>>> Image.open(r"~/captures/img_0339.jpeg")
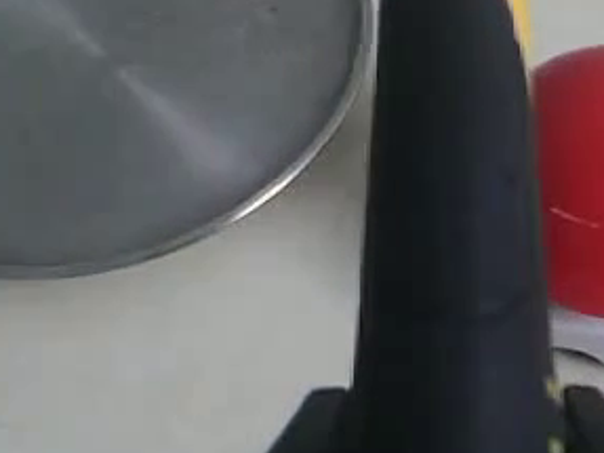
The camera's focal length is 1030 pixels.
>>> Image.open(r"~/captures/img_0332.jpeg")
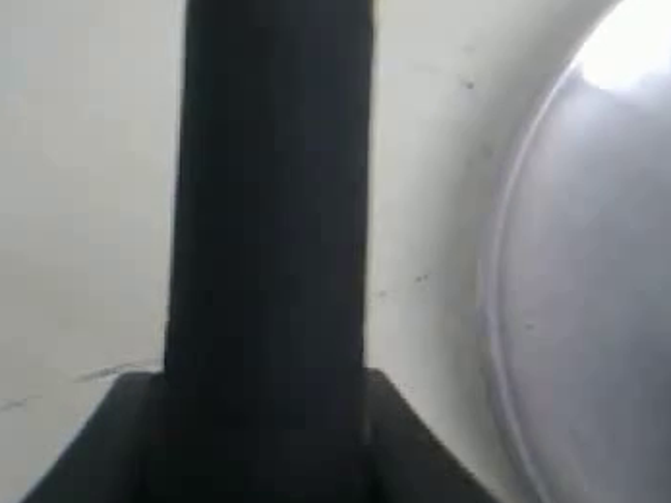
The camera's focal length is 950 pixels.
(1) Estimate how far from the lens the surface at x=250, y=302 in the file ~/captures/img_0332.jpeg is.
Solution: 8.7 cm
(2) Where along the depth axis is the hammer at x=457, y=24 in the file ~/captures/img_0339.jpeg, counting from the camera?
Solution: 10.7 cm
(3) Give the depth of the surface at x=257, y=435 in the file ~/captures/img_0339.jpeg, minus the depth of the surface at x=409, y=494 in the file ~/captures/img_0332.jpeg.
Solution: 22.4 cm
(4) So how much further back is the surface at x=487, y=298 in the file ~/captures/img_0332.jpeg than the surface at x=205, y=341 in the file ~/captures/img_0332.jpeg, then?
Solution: 15.5 cm
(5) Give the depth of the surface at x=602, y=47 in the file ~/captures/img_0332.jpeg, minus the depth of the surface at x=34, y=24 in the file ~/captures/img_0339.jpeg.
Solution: -16.8 cm
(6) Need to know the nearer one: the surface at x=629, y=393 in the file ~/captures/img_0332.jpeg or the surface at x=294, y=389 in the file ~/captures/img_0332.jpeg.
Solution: the surface at x=294, y=389 in the file ~/captures/img_0332.jpeg
